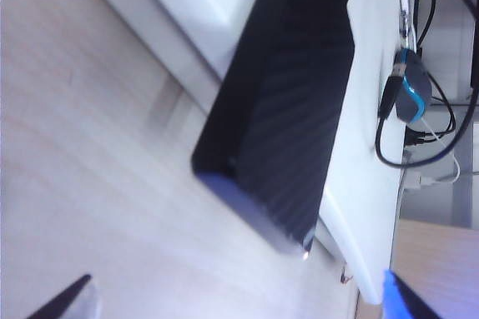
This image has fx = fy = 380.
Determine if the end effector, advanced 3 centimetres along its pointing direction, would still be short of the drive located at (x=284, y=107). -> Yep
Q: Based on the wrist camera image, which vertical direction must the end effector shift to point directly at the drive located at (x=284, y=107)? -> Up
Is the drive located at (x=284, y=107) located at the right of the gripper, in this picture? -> Yep
